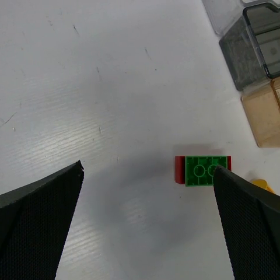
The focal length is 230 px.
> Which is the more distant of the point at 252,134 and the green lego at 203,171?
the point at 252,134
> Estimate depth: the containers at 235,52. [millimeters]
270 mm
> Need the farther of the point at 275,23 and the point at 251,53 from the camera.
the point at 275,23
